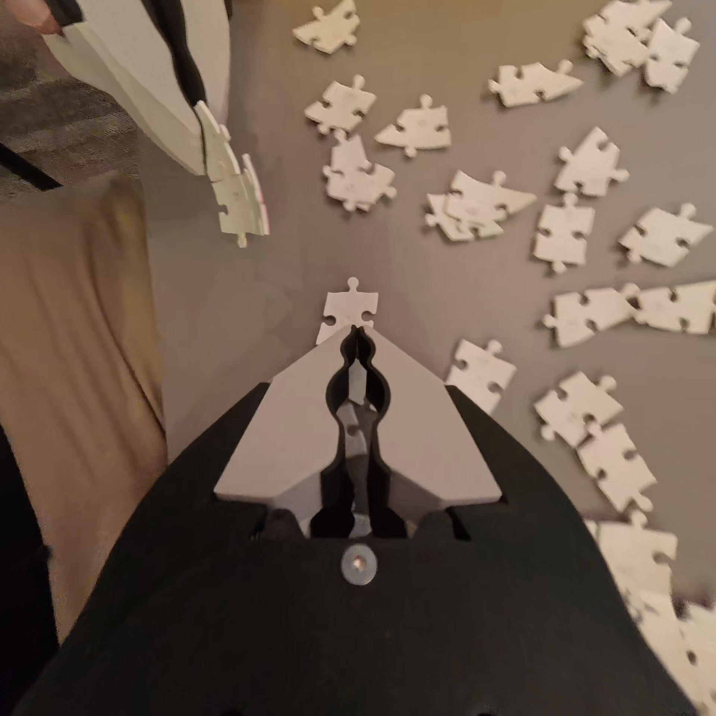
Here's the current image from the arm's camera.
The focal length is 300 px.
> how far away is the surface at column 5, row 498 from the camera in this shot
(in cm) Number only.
14.9
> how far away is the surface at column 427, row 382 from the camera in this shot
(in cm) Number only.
9.6
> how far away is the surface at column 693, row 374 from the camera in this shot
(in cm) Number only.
14.3
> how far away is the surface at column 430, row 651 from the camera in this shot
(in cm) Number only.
4.1
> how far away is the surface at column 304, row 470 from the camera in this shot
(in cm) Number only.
6.9
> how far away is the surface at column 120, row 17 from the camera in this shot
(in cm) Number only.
10.0
